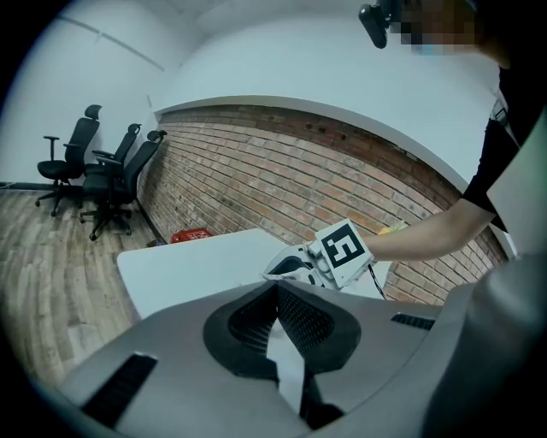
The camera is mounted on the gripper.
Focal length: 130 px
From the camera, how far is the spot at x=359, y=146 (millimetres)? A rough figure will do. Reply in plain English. The spot at x=359, y=146 sits about 524 mm away.
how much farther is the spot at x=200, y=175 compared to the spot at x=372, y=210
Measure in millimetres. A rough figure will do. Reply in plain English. 363 mm, approximately.
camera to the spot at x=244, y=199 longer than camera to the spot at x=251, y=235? Yes
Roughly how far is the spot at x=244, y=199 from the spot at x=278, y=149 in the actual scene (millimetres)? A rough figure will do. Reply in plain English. Around 344 mm.
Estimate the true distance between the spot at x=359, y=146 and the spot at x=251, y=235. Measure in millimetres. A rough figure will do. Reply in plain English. Close to 675 mm.
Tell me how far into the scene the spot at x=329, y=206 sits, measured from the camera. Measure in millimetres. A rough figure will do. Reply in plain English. 582 mm from the camera.
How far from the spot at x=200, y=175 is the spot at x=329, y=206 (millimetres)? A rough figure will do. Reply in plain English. About 912 mm, straight-line.
